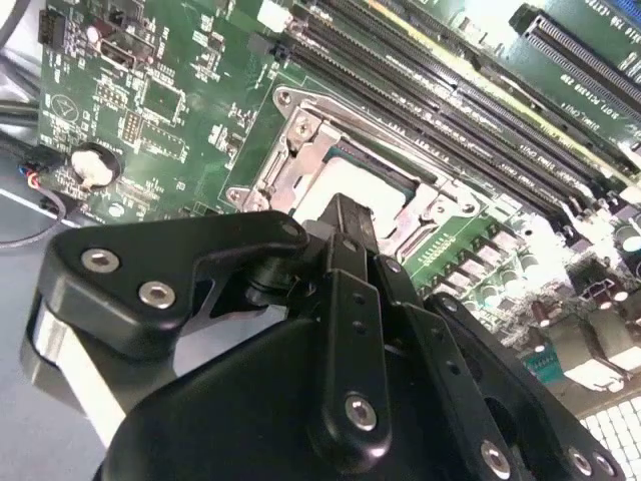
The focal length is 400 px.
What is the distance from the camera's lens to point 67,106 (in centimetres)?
17.8

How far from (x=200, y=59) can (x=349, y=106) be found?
2.44 inches

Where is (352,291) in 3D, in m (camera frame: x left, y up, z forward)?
(-0.008, -0.012, 0.094)

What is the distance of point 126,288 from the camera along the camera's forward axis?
0.069 m

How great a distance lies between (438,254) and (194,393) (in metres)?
0.161

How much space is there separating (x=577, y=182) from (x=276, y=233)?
0.431 ft

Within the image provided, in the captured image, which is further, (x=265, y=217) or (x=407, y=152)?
(x=407, y=152)

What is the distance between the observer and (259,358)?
73 millimetres

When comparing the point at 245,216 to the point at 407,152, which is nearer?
the point at 245,216

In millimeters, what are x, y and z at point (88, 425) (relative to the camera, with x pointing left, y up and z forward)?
(94, -76, 160)

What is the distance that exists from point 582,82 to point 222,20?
13.3cm

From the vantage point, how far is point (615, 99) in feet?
0.452

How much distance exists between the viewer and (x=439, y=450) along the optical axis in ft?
0.223

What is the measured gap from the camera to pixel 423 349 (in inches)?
3.38

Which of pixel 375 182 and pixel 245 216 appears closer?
pixel 245 216

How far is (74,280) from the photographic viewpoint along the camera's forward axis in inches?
2.58

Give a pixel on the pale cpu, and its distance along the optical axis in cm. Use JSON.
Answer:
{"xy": [317, 193], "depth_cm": 17.9}

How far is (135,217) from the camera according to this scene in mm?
215
